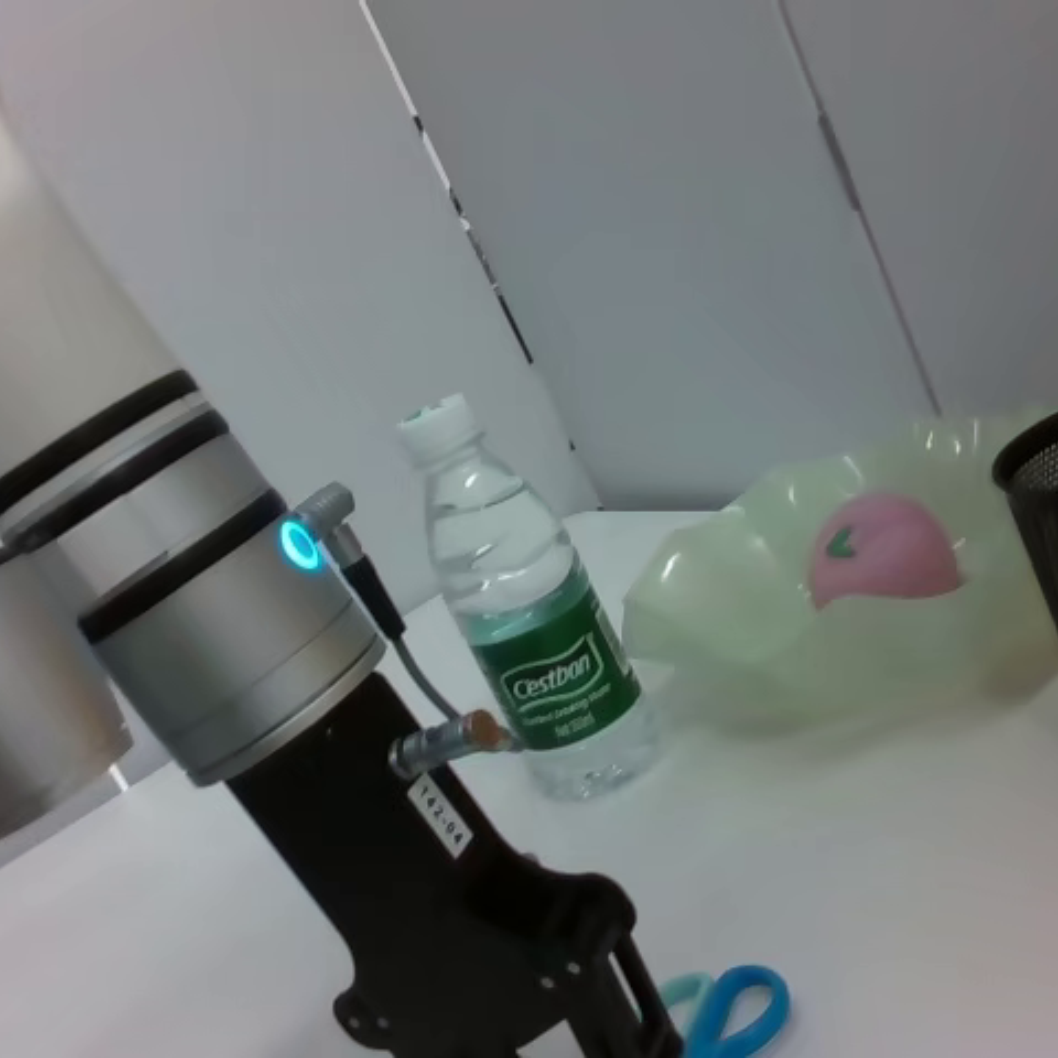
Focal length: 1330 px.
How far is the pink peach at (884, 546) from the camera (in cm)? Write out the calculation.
True size ≈ 5.8 cm
Endpoints: (813, 552), (950, 541)
Apparent size = √((950 − 813)² + (552 − 541)²) = 137 px
Depth = focal length × true size ÷ apparent size = 1330 × 5.8 ÷ 137 = 56.3 cm
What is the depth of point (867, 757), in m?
0.506
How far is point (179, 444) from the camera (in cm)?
30.7
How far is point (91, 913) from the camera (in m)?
0.703
